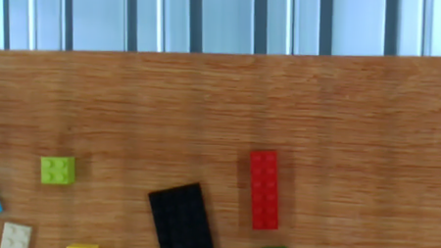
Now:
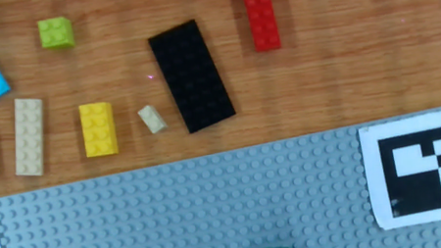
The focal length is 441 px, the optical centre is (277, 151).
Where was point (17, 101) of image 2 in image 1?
[6, 225]
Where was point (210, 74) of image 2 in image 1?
[202, 240]
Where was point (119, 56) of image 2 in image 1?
[116, 200]
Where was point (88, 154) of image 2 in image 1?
out of view
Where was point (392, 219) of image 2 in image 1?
out of view
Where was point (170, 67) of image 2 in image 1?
[164, 225]
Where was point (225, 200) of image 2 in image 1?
out of view
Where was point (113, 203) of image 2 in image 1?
out of view
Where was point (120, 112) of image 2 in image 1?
out of view
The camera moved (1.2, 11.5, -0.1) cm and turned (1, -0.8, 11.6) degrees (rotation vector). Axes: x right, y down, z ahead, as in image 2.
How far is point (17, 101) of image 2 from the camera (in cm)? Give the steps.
In image 1: (6, 225)
Lens distortion: small
Corrected for the turn = (6, 225) rotated by (-1, 0.8, -11.6) degrees = (34, 284)
Parallax in y = 284 − 101 = 183 px
Pixels from centre = 284 − 151 = 133 px
Depth = (focal length × move down − pixels from centre × move ahead) / parallax = (441 × 11.5 − 133 × (-0.1)) / 183 = (5071.5 − (-13.3)) / 183 = 5084.8 / 183 = 27.8 cm
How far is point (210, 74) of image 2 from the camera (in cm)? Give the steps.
In image 1: (202, 240)
Lens distortion: small
Corrected for the turn = (202, 240) rotated by (-1, 0.8, -11.6) degrees = (228, 260)
Parallax in y = 260 − 74 = 186 px
Pixels from centre = 260 − 151 = 109 px
Depth = (focal length × move down − pixels from centre × move ahead) / parallax = (441 × 11.5 − 109 × (-0.1)) / 186 = (5071.5 − (-10.9)) / 186 = 5082.4 / 186 = 27.3 cm
